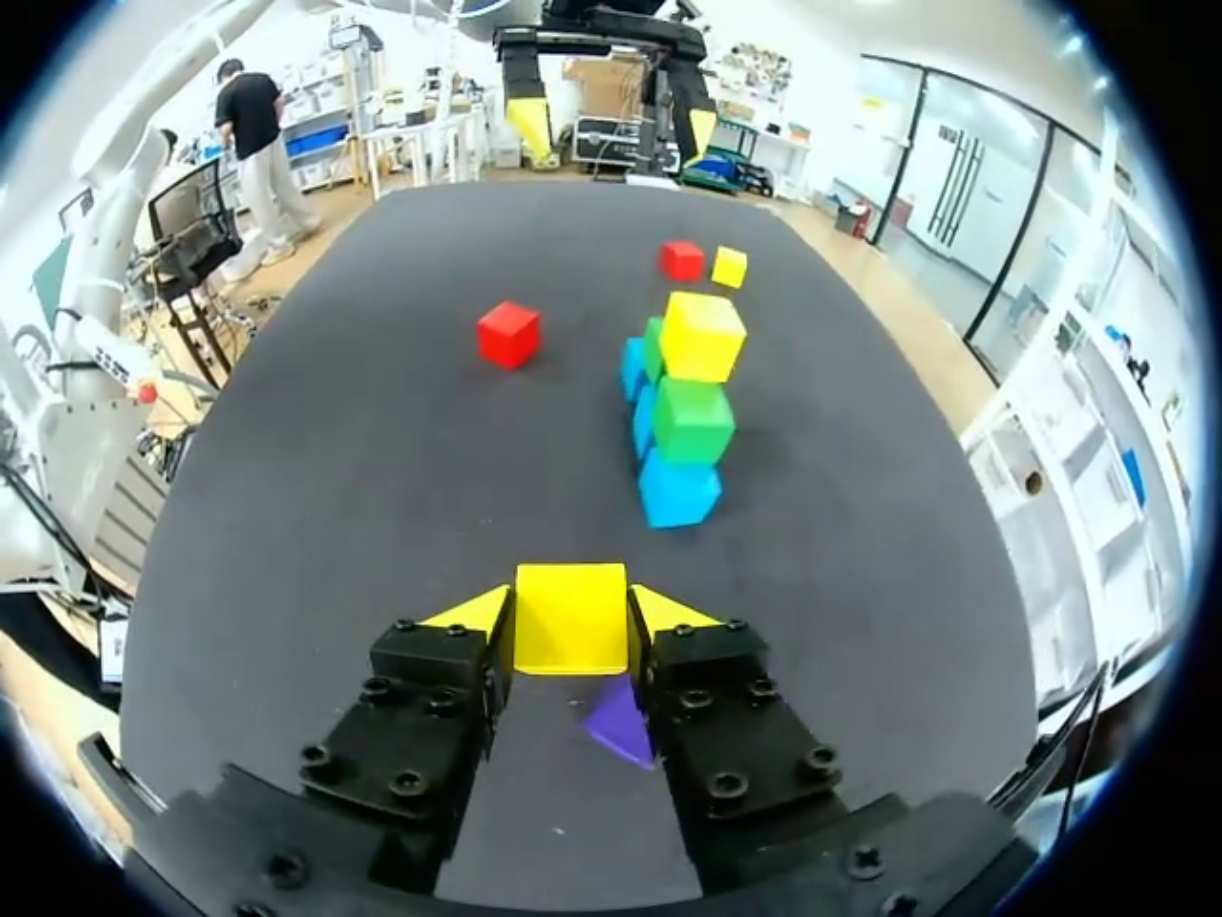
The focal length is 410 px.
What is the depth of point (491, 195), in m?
0.492
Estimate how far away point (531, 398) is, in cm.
25.0
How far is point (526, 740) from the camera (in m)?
0.134
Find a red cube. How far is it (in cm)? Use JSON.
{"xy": [506, 333], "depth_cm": 24.4}
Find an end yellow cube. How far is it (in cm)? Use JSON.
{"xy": [569, 602], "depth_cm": 10.3}
